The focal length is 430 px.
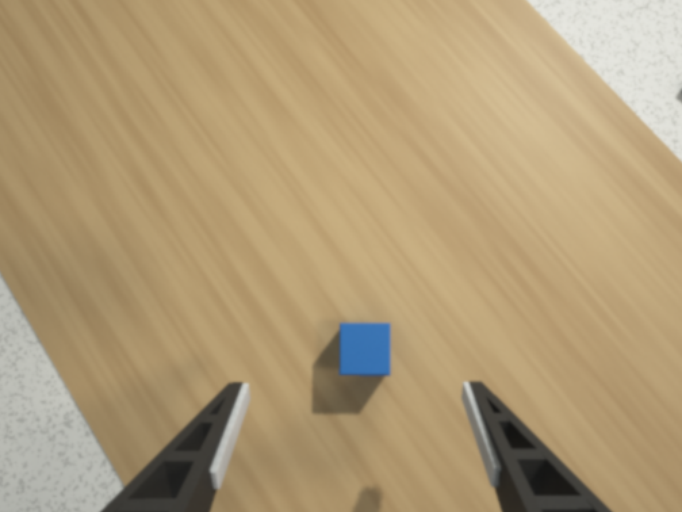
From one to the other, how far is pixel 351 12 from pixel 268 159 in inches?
3.31

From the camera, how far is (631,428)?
0.17 metres

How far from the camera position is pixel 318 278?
187 mm

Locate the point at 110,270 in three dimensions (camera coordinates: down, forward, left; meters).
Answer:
(0.006, 0.195, 0.102)

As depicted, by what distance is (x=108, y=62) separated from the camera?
21.3 centimetres

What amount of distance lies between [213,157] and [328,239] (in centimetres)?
6.7

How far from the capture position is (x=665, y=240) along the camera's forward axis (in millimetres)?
178

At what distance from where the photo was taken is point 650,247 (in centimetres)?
17.8

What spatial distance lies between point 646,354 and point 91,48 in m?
0.29

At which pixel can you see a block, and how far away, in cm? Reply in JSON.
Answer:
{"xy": [364, 350], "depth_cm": 16.2}

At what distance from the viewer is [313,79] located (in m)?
0.20

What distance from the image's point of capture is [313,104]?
201mm

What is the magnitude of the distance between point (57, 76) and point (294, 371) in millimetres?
184

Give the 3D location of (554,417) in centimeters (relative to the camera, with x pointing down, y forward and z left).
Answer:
(6.6, 17.0, -8.6)

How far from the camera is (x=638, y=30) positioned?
19.6cm
